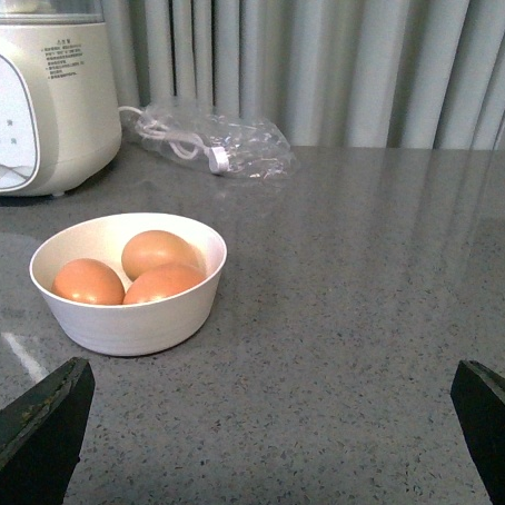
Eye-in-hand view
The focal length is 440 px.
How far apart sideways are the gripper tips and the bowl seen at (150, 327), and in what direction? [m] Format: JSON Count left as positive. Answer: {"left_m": 0.051}
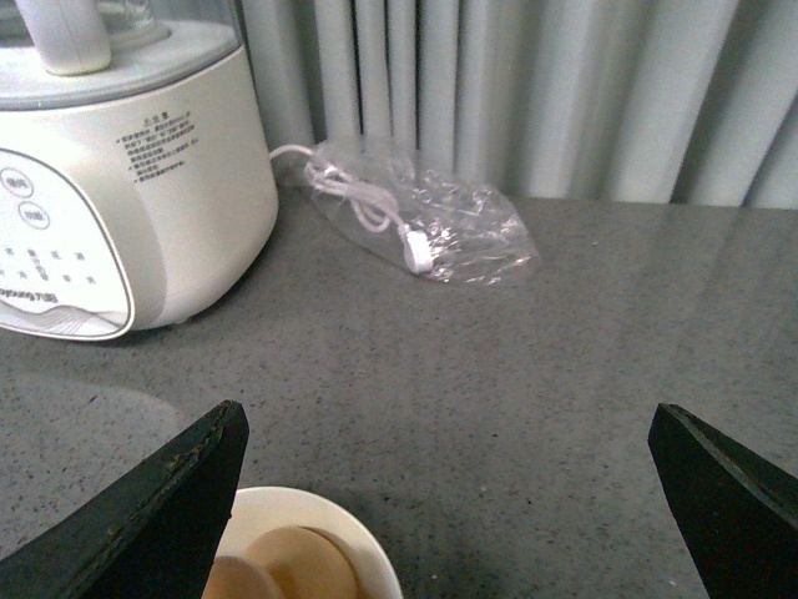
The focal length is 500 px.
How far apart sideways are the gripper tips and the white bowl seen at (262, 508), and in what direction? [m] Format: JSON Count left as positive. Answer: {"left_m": 0.066}
